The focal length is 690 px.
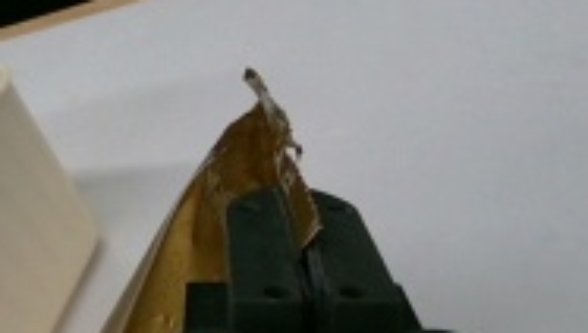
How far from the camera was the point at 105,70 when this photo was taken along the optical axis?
0.46m

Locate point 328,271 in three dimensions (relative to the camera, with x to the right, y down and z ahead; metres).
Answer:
(0.004, 0.013, 0.087)

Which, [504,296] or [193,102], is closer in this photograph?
[504,296]

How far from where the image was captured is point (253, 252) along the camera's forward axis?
9.1 cm

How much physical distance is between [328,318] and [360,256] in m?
0.01

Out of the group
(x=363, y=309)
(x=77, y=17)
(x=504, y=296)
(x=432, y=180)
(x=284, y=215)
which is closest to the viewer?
(x=363, y=309)

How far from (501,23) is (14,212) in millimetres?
228

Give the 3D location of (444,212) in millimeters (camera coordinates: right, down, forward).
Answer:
(53, 17, 250)

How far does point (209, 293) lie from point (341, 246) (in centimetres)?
1.9

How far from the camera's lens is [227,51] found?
410mm

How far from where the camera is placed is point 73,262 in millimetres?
284

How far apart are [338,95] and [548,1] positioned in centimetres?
10.1

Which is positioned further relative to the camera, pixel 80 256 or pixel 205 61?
pixel 205 61

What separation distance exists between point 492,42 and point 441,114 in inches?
1.97

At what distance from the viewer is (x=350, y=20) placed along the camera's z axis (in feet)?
1.25

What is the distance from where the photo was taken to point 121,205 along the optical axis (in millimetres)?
329

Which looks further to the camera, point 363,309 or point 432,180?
point 432,180

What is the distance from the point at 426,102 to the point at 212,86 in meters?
0.13

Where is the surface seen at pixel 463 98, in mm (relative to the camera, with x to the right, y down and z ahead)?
(69, -27, 294)

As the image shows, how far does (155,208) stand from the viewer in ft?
1.04

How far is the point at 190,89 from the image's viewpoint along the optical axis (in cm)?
39.2

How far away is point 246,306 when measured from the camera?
0.263 ft

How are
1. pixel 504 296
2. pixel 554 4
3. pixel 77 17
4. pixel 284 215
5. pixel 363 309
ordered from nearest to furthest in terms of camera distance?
1. pixel 363 309
2. pixel 284 215
3. pixel 504 296
4. pixel 554 4
5. pixel 77 17
